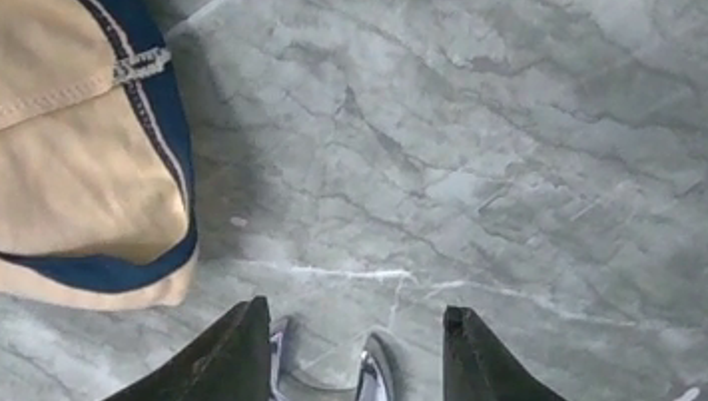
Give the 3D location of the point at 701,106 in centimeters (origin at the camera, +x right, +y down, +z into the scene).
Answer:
(7.8, -2.1, 19.2)

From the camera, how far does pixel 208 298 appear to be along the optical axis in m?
0.246

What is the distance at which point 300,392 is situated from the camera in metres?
0.256

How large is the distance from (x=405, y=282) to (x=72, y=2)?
10.7 centimetres

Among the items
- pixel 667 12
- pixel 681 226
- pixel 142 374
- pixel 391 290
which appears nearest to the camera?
pixel 667 12

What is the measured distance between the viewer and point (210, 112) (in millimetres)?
218

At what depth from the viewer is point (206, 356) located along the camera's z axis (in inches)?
4.54

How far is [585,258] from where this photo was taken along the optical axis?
217mm

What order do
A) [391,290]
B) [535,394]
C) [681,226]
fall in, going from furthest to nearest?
[391,290] → [681,226] → [535,394]

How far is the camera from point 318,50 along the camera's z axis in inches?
8.04

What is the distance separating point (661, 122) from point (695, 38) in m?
0.020

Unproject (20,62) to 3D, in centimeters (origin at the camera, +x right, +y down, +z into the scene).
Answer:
(-7.3, -3.0, 19.4)

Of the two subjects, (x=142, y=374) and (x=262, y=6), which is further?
(x=142, y=374)

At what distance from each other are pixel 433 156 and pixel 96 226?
0.271ft

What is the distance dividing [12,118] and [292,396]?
0.113m

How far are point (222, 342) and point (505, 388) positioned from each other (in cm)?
4.1

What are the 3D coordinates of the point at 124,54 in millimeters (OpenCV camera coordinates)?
(-52, -33, 198)

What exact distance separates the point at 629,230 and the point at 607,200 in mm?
10

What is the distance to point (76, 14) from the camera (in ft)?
0.636

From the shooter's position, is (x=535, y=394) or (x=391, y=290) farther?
(x=391, y=290)

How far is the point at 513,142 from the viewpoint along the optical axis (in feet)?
0.674

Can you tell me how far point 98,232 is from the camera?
8.24 inches

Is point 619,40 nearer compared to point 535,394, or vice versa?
point 535,394
